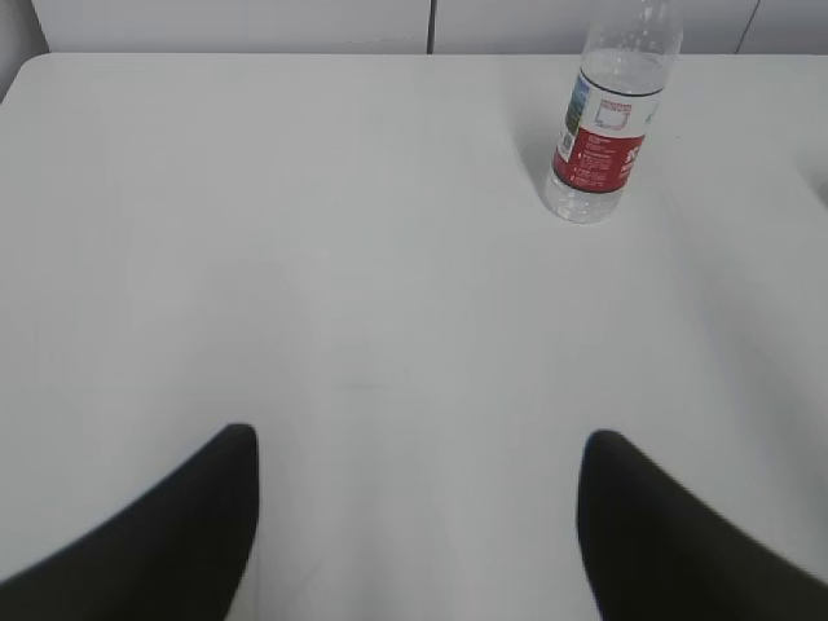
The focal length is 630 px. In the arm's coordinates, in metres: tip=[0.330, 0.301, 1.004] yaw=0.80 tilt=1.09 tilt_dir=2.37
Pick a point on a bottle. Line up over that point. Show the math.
Bottle: at (634, 42)
Going straight down, the gripper lands: below the picture
Error right in the picture ≈ 0.136 m
Error up in the picture ≈ 0.337 m
Picture right, in the arm's axes = (cos(yaw), sin(yaw)) = (cos(0.80), sin(0.80)) = (0.697, 0.717)
Picture up, in the arm's axes = (-sin(yaw), cos(yaw)) = (-0.717, 0.697)
Move = error right × picture right + error up × picture up = 0.136 × (0.697, 0.717) + 0.337 × (-0.717, 0.697) = (-0.147, 0.332) m
New position = tip + move = (0.330, 0.301) + (-0.147, 0.332) = (0.183, 0.633) m
Distance to move = √((-0.147)² + 0.332²) = 0.363 m
Lined up before the move (within 0.02 m)? 0.363 ≥ 0.02, so no
